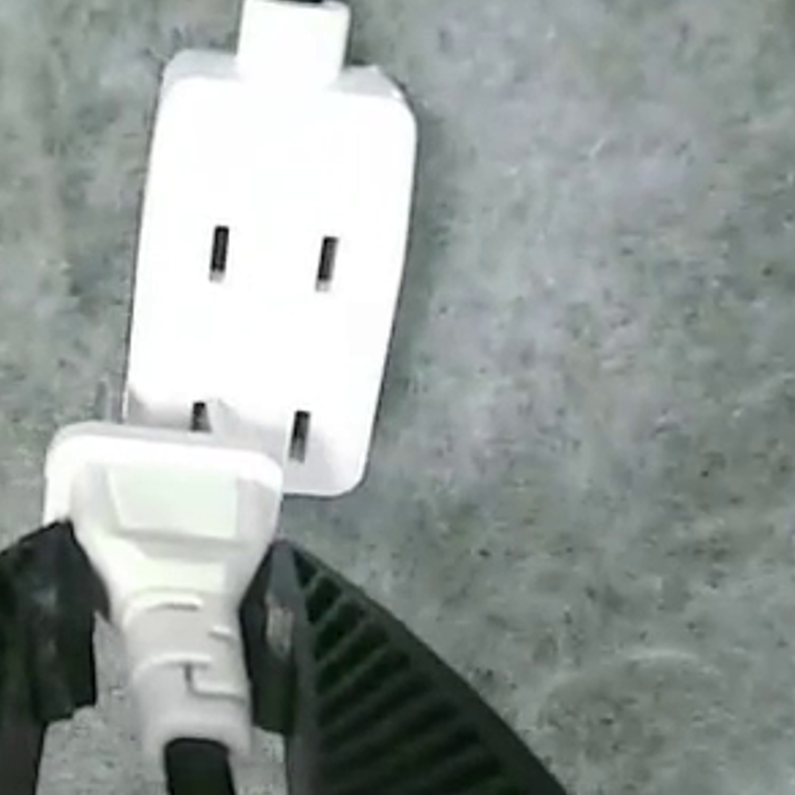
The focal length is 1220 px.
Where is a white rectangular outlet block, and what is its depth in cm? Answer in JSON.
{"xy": [273, 262], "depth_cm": 14.0}
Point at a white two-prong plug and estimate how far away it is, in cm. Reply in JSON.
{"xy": [156, 515], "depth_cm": 13.3}
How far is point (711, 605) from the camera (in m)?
0.177
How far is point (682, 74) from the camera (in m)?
0.143
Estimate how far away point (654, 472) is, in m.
0.167
